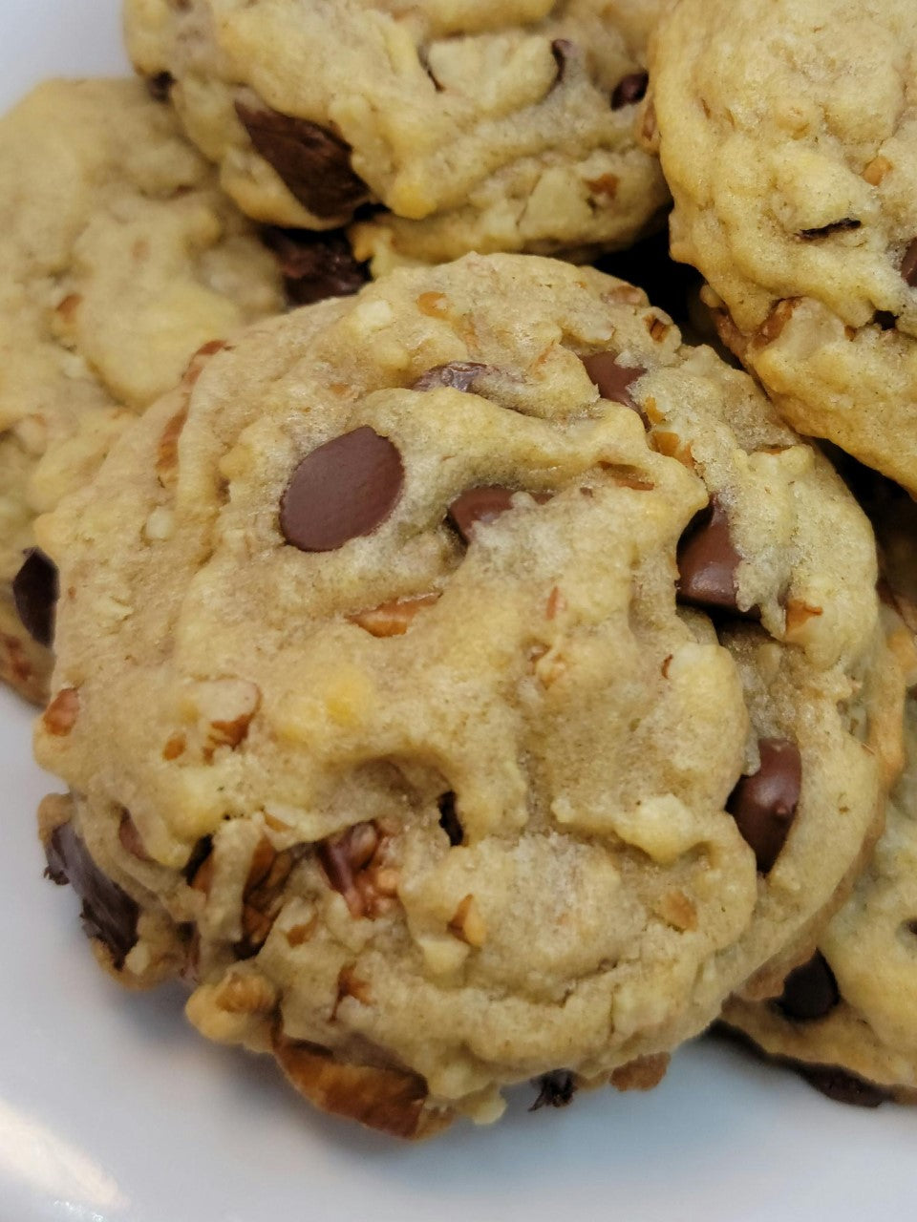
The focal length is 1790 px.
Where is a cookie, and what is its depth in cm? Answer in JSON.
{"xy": [465, 689], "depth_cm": 13.8}
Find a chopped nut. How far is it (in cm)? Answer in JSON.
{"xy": [359, 1090], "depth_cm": 14.5}
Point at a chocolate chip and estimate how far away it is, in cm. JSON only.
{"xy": [93, 894], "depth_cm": 15.3}
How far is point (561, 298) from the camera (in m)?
0.165
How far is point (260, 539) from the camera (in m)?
0.149
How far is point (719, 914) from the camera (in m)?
0.143
